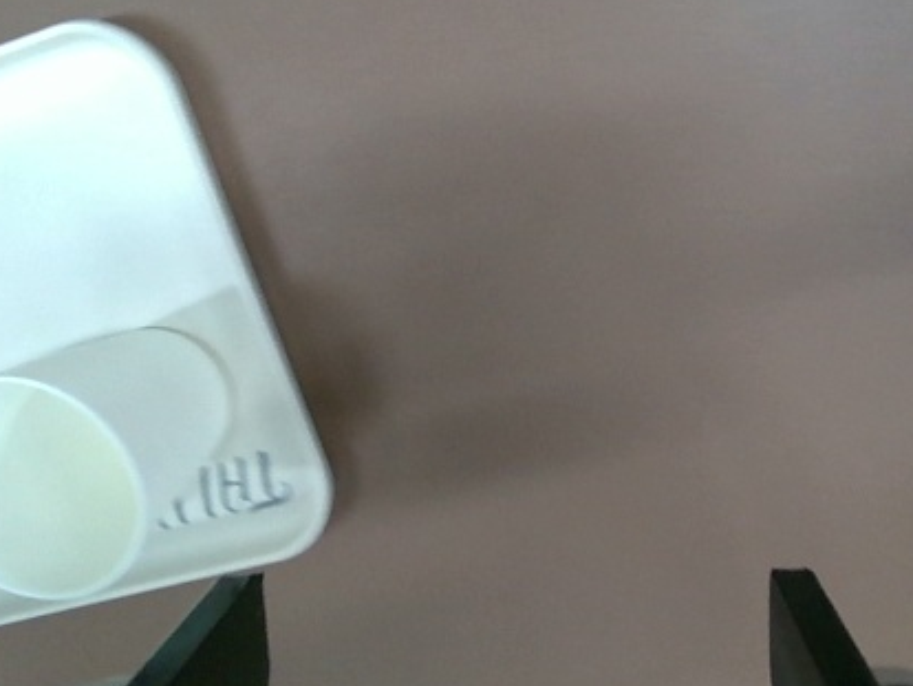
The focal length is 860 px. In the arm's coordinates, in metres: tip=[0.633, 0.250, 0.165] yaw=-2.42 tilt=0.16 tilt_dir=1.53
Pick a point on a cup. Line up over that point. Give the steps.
Cup: pixel (51, 459)
Going straight down, the gripper lands at: (590, 332)
Error right in the image ≈ -0.182 m
Error up in the image ≈ -0.031 m
Image right, in the arm's axes = (cos(yaw), sin(yaw)) = (cos(-2.42), sin(-2.42)) = (-0.751, -0.661)
Image up, in the arm's axes = (-sin(yaw), cos(yaw)) = (0.661, -0.751)
Move = error right × image right + error up × image up = -0.182 × (-0.751, -0.661) + (-0.031) × (0.661, -0.751) = (0.116, 0.144) m
Goal = tip + move = (0.633, 0.250) + (0.116, 0.144) = (0.749, 0.394) m
Length of the move = √(0.116² + 0.144²) = 0.185 m
Lined up to begin with (within 0.02 m)? 0.185 ≥ 0.02, so no
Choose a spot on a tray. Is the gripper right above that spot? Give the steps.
Tray: pixel (47, 215)
Going straight down, the gripper lands at: (590, 332)
Error right in the image ≈ -0.208 m
Error up in the image ≈ 0.046 m
Image right, in the arm's axes = (cos(yaw), sin(yaw)) = (cos(-2.42), sin(-2.42)) = (-0.751, -0.661)
Image up, in the arm's axes = (-sin(yaw), cos(yaw)) = (0.661, -0.751)
Move = error right × image right + error up × image up = -0.208 × (-0.751, -0.661) + 0.046 × (0.661, -0.751) = (0.187, 0.103) m
Goal = tip + move = (0.633, 0.250) + (0.187, 0.103) = (0.820, 0.353) m
Length of the move = √(0.187² + 0.103²) = 0.213 m
Lined up (within 0.02 m)? 0.213 ≥ 0.02, so no
